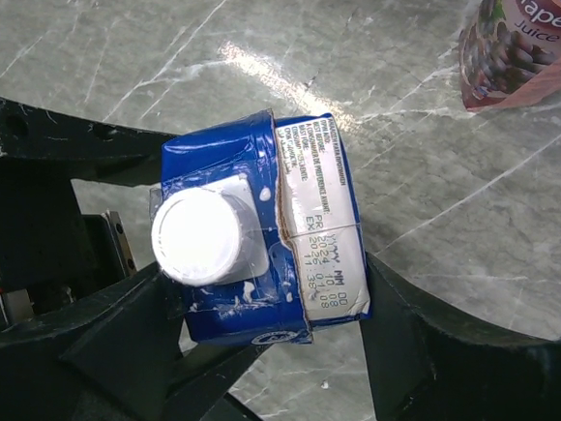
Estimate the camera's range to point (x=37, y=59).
44.0cm
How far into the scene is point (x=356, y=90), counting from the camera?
35.1cm
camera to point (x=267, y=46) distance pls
37.0cm
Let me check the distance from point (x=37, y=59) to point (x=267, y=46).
27.9cm
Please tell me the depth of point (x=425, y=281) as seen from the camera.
34.4cm
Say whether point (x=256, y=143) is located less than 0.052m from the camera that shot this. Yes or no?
No
